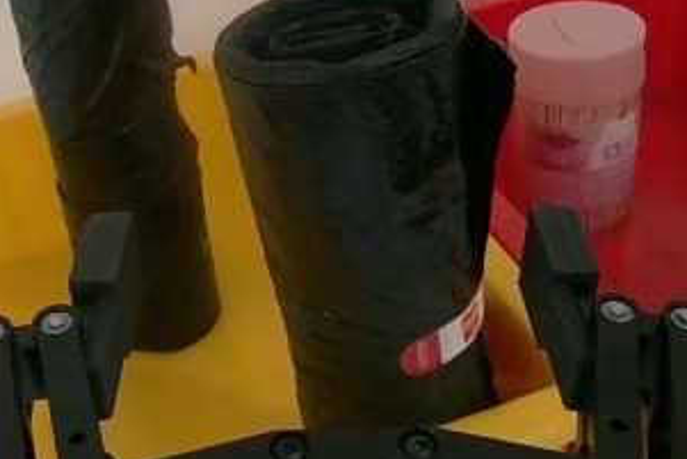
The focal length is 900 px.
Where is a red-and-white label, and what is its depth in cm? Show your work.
Position in the image: (425, 355)
Endpoints: (406, 373), (483, 308)
Span in the image = sqrt((483 - 406)^2 + (373 - 308)^2) = 101 px
Actual span: about 2.3 cm
Depth = focal length * actual span / span in the image = 900 * 2.3 / 101 = 20.5 cm
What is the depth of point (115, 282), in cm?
15.9
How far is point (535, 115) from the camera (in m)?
0.344
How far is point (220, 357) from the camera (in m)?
0.338
